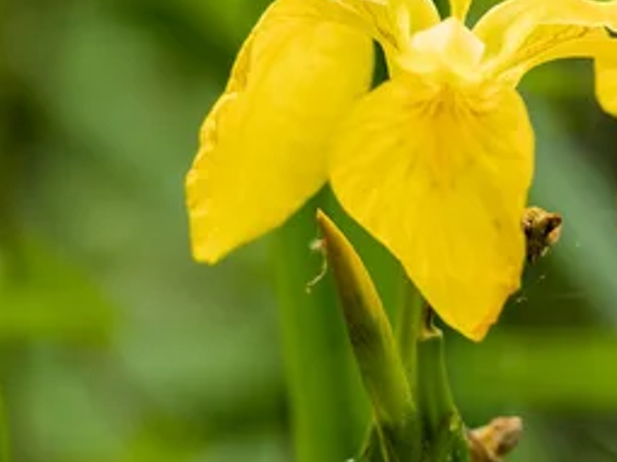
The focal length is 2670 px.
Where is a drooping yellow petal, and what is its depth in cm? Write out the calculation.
Pixel: (277, 122)
Edges: (202, 262), (337, 3)
Size in the image = sqrt((337 - 202)^2 + (262 - 3)^2) = 292 px
Actual size ≈ 4.7 cm
Distance from the camera = focal length * actual size / size in the image = 2670 * 4.7 / 292 = 43.0 cm
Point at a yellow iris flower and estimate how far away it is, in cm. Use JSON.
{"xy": [414, 119], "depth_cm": 41.6}
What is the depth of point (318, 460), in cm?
54.3
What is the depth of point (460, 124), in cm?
41.6
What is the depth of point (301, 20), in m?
0.438
